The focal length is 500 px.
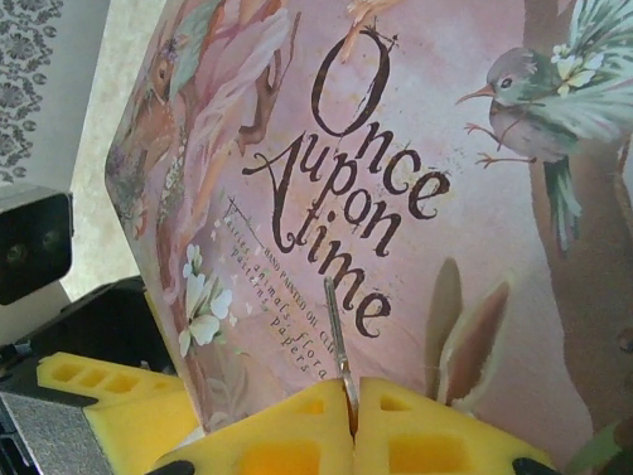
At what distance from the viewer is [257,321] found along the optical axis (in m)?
0.138

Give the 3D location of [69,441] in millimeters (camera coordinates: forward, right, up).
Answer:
(178, -85, -71)

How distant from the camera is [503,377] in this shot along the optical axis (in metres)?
0.081

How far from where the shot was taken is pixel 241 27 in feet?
0.529

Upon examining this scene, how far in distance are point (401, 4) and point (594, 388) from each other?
0.283ft

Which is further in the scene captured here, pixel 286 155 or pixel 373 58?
pixel 286 155

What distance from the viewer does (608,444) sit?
6.9cm

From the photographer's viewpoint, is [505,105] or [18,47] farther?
[18,47]

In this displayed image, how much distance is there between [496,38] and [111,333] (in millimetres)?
232

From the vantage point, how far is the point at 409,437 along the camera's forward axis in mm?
71

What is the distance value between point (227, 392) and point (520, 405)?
90 mm

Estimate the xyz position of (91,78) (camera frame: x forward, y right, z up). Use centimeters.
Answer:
(65.9, -29.5, 20.9)

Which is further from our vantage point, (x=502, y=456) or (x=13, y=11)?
(x=13, y=11)

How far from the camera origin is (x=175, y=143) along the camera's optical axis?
19.2 centimetres

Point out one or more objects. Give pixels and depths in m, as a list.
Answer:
- key [338,342]: 0.113 m

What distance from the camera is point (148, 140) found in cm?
21.5

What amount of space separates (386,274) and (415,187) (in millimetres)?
19

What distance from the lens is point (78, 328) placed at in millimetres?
239
